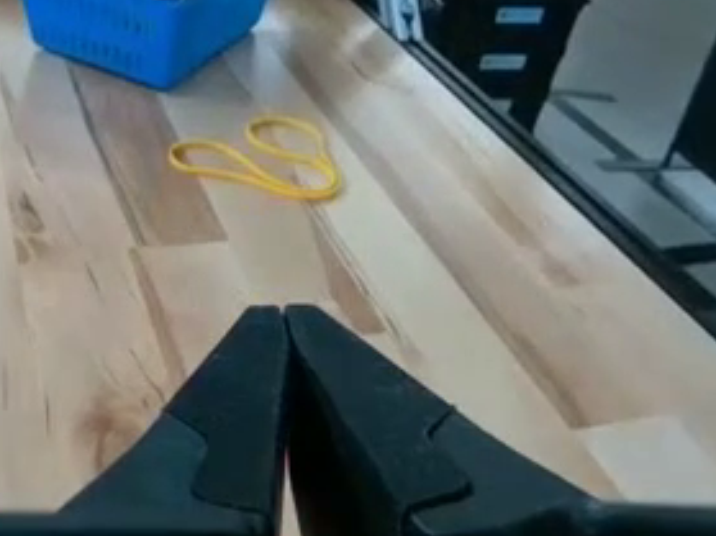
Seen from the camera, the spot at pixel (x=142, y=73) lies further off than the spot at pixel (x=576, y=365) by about 9 cm.
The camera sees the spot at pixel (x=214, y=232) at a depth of 35 cm.
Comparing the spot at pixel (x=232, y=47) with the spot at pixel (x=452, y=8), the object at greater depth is the spot at pixel (x=452, y=8).
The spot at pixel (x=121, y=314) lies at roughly 30 cm from the camera.
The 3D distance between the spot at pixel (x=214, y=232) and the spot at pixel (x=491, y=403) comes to 13 cm.
